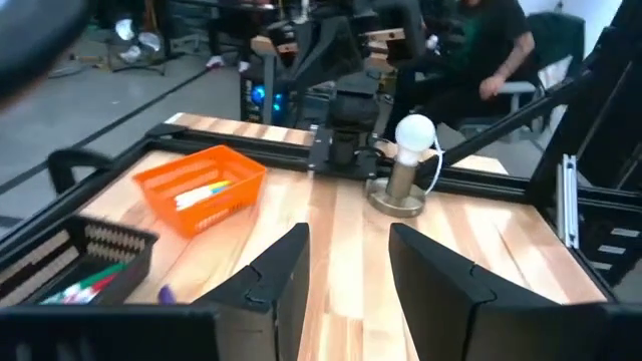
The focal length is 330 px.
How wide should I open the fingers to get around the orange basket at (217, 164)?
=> 15.4 cm.
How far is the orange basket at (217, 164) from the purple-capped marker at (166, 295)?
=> 25.0 cm.
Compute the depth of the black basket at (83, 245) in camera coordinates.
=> 37.0 cm.
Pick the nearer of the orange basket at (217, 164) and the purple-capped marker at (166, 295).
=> The purple-capped marker.
